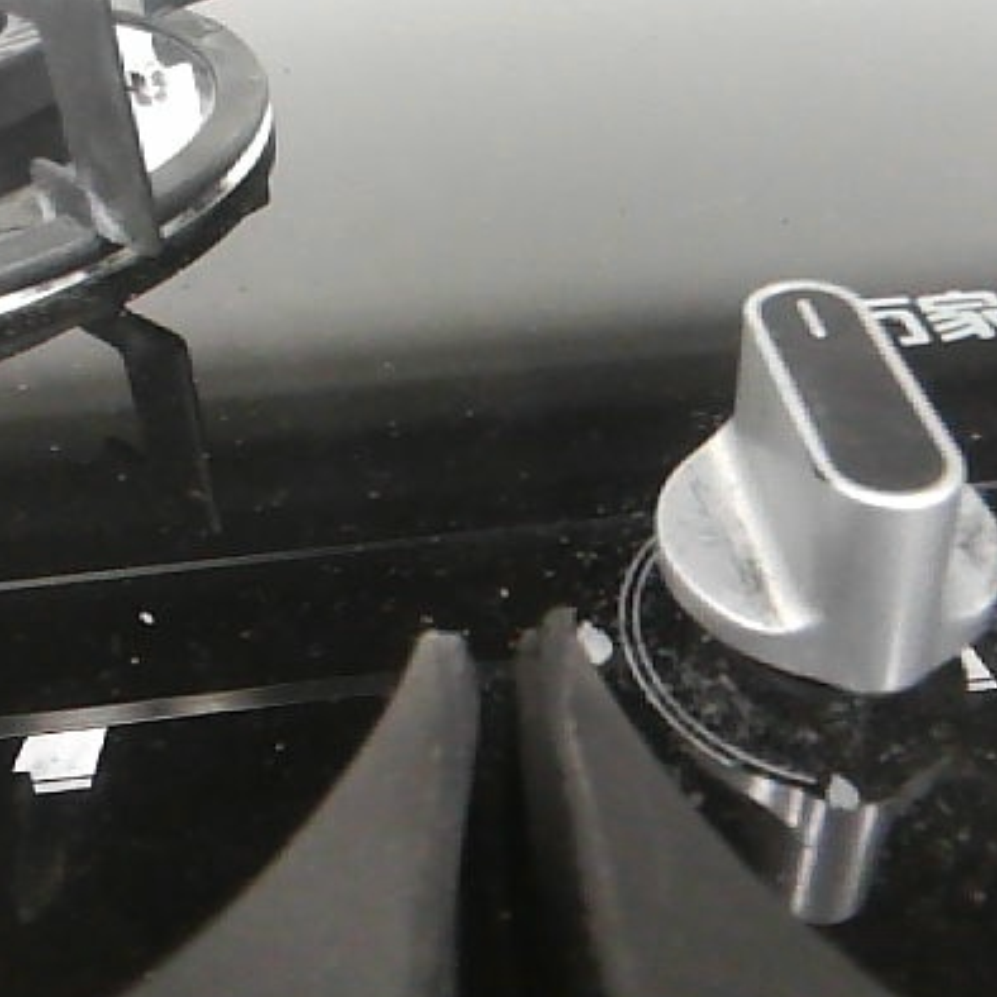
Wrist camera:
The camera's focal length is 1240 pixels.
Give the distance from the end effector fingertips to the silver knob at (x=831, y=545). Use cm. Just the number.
4.2
